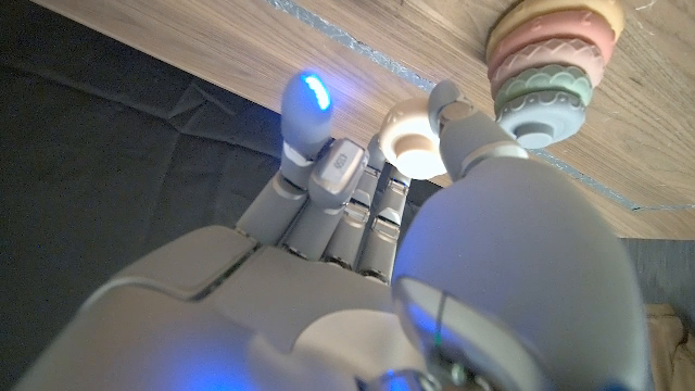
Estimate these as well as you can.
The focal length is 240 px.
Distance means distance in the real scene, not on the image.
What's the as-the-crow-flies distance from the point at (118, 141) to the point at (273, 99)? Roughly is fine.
28 cm
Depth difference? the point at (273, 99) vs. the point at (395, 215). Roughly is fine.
30 cm
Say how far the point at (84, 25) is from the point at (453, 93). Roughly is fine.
64 cm
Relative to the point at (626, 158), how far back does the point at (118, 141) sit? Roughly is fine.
9 cm
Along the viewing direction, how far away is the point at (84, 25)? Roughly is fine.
41 cm
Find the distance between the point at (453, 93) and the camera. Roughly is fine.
10 cm
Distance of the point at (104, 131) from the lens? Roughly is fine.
42 cm
